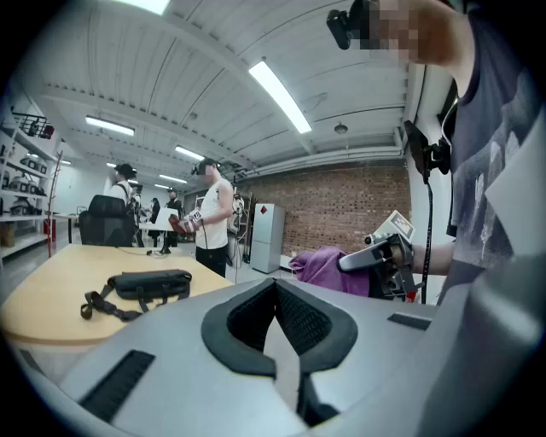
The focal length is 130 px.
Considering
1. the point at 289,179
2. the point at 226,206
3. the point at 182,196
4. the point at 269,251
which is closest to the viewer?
the point at 226,206

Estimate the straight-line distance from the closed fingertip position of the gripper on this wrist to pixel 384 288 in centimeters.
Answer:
23.2

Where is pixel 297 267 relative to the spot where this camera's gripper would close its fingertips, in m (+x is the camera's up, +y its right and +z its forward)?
(-0.036, 0.035, 0.110)

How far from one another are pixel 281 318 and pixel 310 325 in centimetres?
3.9

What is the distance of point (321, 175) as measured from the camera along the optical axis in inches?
108.01

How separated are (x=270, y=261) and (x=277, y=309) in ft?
9.21

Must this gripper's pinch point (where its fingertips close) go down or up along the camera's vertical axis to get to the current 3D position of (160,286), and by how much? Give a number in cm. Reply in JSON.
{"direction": "down", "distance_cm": 21.1}

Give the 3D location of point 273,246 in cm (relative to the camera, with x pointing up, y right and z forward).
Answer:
(-63.5, 0.1, 280.8)

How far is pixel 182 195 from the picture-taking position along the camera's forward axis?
5.30 metres

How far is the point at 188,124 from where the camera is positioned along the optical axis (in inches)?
79.68

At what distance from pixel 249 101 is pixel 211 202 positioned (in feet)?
5.83

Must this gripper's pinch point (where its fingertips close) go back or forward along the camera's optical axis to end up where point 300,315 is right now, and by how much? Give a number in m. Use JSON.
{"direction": "back", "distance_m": 0.036}

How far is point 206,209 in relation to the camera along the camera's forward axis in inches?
43.06

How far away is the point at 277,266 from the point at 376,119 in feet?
11.72

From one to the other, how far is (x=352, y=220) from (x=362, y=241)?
44.6 cm

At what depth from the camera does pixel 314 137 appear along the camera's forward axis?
2.31 meters

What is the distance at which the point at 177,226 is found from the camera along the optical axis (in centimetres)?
86.9

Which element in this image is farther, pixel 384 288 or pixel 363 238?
pixel 363 238

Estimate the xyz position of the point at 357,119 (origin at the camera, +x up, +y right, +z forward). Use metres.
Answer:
(1.614, 1.378, 1.601)

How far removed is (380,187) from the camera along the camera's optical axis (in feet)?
6.58

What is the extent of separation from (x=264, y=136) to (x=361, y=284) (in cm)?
300.8

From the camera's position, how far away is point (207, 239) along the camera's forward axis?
1076 mm

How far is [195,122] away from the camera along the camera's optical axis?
200.6 cm

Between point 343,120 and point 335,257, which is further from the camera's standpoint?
point 343,120

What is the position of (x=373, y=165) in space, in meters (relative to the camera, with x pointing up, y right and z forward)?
(1.053, 1.999, 2.101)

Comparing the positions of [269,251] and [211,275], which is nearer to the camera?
[211,275]

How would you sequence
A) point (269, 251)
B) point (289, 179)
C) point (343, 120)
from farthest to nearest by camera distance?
point (289, 179)
point (269, 251)
point (343, 120)
